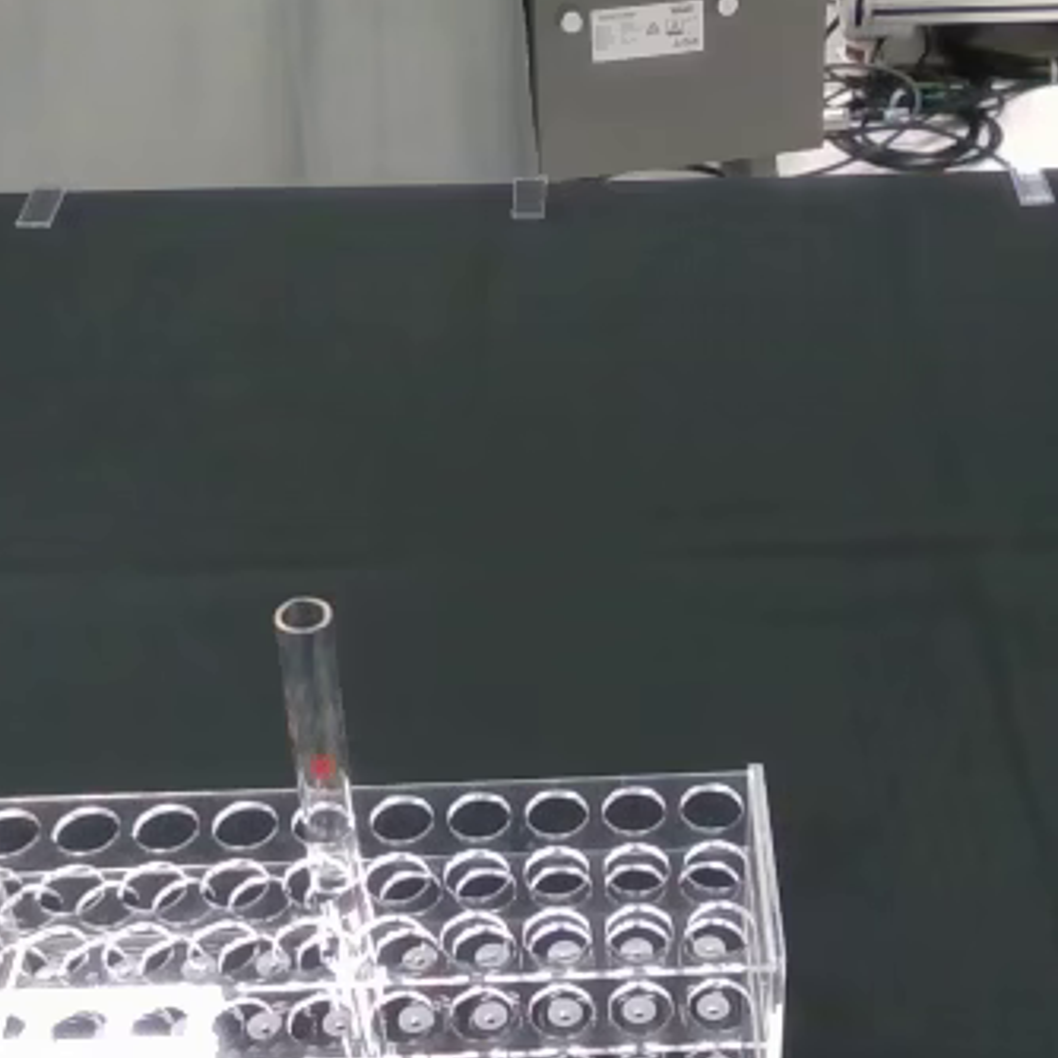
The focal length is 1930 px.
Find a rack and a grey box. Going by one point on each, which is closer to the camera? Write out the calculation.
Rack: pixel (359, 958), depth ≈ 57.8 cm
Grey box: pixel (673, 17), depth ≈ 188.2 cm
Depths: 57.8 < 188.2
Closer: rack
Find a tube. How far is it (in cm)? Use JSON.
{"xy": [315, 714], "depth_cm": 55.9}
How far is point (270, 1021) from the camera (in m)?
0.584
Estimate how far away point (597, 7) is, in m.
1.852
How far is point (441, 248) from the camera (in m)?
1.007
